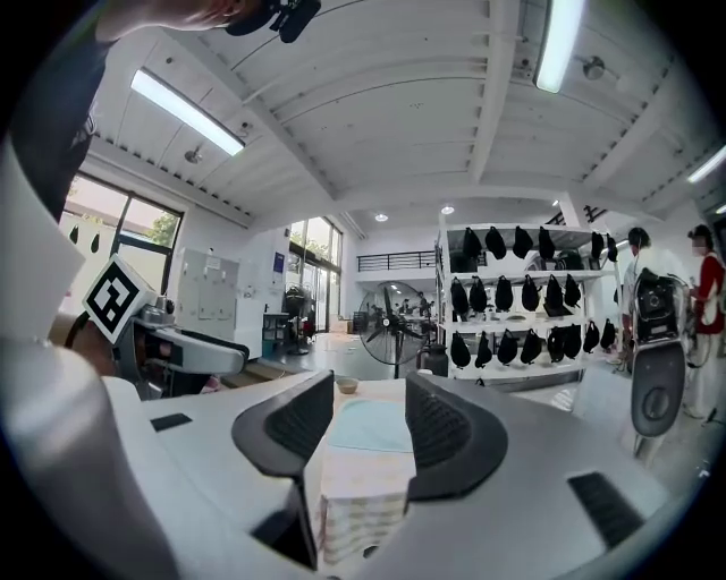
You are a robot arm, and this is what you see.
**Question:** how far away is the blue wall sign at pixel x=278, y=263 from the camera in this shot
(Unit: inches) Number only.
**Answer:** 148.8

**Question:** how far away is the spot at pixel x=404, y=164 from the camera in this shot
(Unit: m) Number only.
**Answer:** 1.838

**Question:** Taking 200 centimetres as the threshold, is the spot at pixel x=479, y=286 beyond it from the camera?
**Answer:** No.

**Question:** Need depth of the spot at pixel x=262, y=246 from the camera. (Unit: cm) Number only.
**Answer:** 331.2

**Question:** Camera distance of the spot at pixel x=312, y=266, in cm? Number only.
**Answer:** 552.0

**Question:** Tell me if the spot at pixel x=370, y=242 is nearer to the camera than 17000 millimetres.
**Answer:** Yes.

